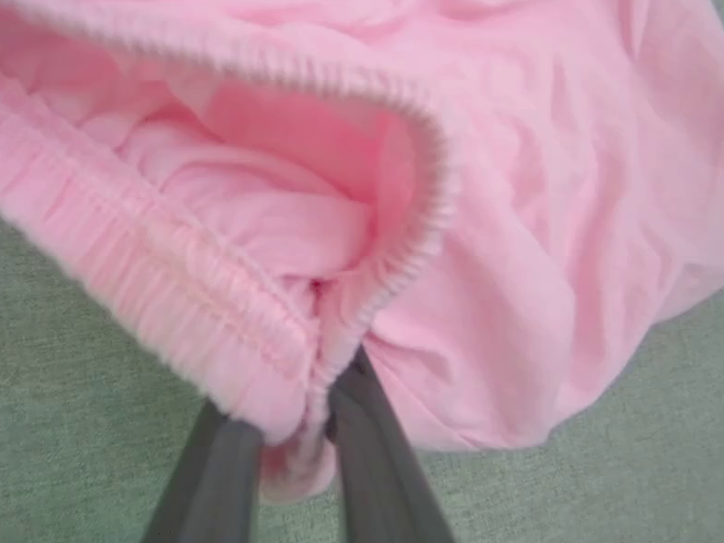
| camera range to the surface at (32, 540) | 3.7 inches. |
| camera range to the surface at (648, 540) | 7.2 inches. |
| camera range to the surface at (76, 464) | 4.0 inches. |
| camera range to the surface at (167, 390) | 4.5 inches. |
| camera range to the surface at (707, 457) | 8.1 inches. |
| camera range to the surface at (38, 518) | 3.8 inches. |
